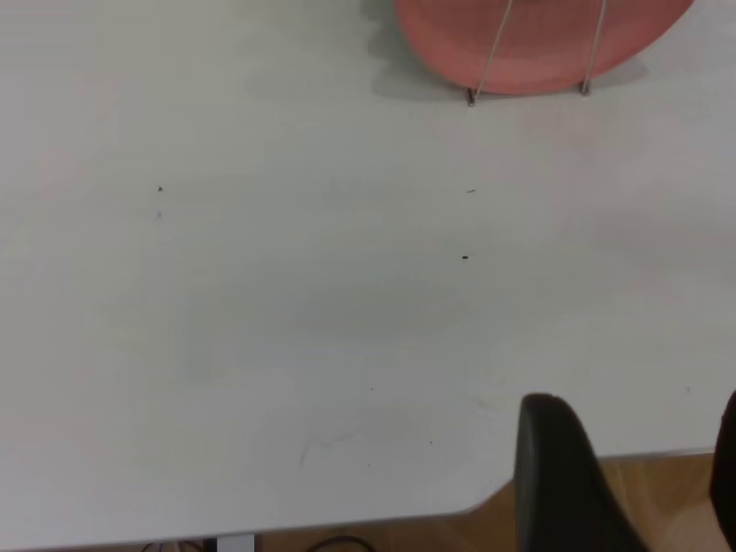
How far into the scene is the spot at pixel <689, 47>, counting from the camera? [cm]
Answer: about 46.8cm
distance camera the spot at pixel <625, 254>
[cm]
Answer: about 39.5cm
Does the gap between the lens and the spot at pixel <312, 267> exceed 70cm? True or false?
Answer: false
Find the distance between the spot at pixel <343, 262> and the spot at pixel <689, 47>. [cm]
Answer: about 27.4cm
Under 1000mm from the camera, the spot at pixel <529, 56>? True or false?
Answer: true
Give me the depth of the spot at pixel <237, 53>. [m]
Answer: about 0.481m
